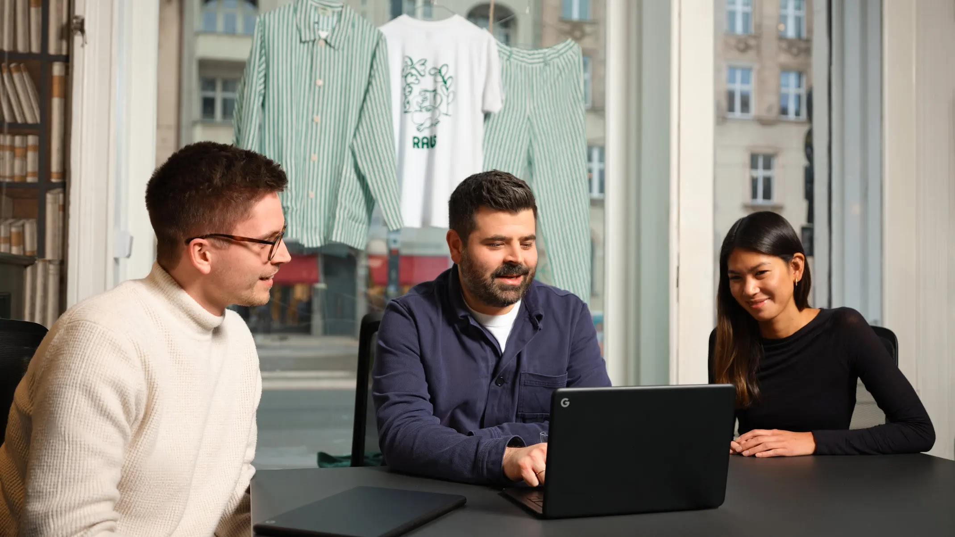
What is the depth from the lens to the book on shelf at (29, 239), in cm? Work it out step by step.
Edges: (30, 218), (30, 255)
Real span across the line of sight ~ 12.0 cm
Apparent span = 255 - 218 = 37 px
Focal length ~ 780 px
Depth = focal length * real span / apparent span = 780 * 12.0 / 37 = 253.0 cm
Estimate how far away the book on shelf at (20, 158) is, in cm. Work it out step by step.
Edges: (20, 134), (20, 181)
Real span across the line of sight ~ 15.1 cm
Apparent span = 181 - 134 = 47 px
Depth = focal length * real span / apparent span = 780 * 15.1 / 47 = 250.6 cm
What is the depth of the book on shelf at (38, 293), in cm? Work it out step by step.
Edges: (38, 259), (38, 323)
Real span across the line of sight ~ 20.6 cm
Apparent span = 323 - 259 = 64 px
Depth = focal length * real span / apparent span = 780 * 20.6 / 64 = 251.1 cm
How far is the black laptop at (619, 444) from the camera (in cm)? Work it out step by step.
Edges: (504, 489), (726, 482)
Real span across the line of sight ~ 30.6 cm
Apparent span = sqrt((726 - 504)**2 + (489 - 482)**2) = 222 px
Depth = focal length * real span / apparent span = 780 * 30.6 / 222 = 107.5 cm
